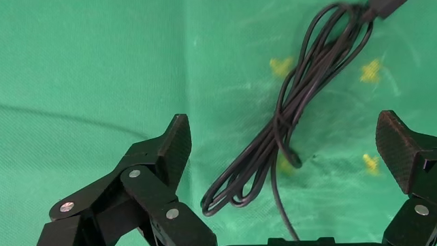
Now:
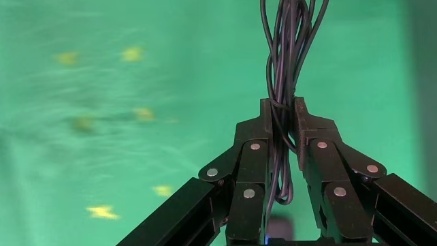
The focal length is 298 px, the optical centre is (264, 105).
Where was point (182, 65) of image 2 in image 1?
out of view
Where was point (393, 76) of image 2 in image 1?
out of view
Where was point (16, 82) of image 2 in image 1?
[235, 86]
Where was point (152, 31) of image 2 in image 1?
[428, 29]
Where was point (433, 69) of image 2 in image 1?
out of view
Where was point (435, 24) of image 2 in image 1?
out of view
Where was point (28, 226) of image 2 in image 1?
out of view
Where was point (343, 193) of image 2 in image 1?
on the gripper
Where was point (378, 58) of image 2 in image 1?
out of view
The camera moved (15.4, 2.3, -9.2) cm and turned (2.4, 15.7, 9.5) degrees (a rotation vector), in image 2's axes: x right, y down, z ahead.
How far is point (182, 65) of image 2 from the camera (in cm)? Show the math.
Match in image 1: out of view, so can't triangulate
Estimated depth ≈ 31.0 cm
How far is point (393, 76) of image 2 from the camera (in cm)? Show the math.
Match in image 1: out of view, so can't triangulate
Estimated depth ≈ 37.7 cm
